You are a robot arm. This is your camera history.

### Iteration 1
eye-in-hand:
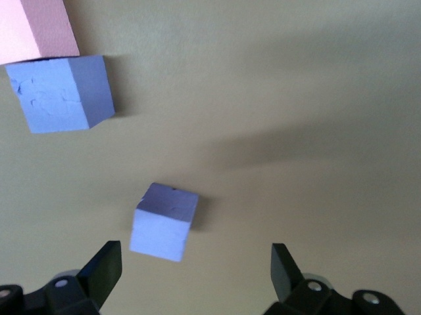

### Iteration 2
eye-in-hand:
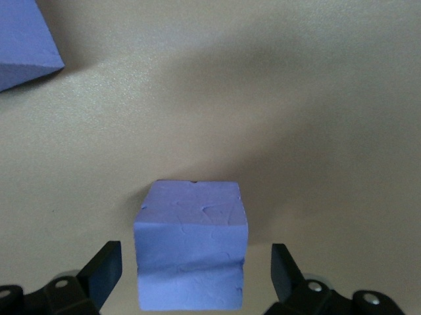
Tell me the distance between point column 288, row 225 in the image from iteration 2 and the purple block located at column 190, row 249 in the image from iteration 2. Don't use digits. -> ninety-five millimetres
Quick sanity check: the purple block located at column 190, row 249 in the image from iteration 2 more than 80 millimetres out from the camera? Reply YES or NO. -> YES
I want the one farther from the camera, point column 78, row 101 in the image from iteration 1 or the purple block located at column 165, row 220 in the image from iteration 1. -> the purple block located at column 165, row 220 in the image from iteration 1
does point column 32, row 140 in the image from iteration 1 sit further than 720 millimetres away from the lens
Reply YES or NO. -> NO
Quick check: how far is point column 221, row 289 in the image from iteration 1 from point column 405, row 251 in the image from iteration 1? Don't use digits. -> two hundred fifty-six millimetres
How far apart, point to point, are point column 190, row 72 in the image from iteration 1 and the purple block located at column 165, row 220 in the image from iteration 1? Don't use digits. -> one hundred fifty-six millimetres
